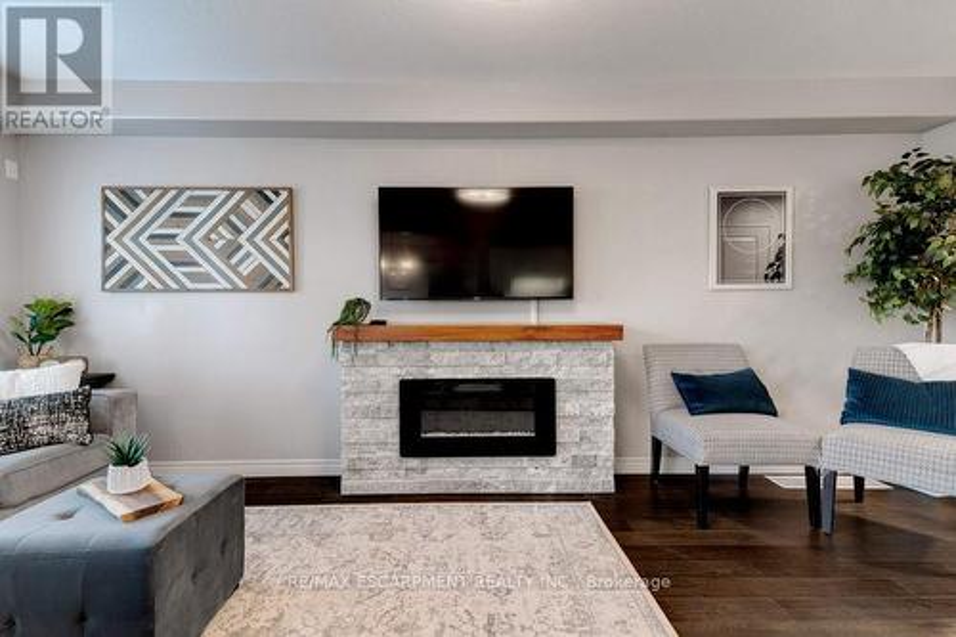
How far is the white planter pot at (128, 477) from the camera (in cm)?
177.9
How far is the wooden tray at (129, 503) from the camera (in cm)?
175.8
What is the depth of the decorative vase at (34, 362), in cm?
323.0
